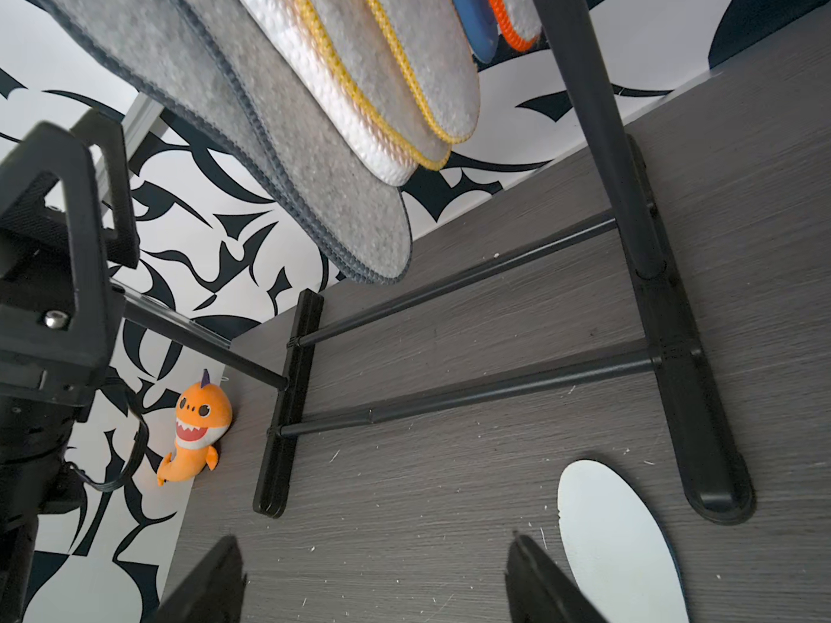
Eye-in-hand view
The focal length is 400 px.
Prompt: How far forward until the jaws are level with the white insole seen at [621, 561], in mm? Return JSON.
Response: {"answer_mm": 141}

Prompt: Determine, in the wrist camera frame, whether the TCP must shift up or down to point straight at the white insole seen at [621, 561]. Return JSON.
Response: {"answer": "down"}

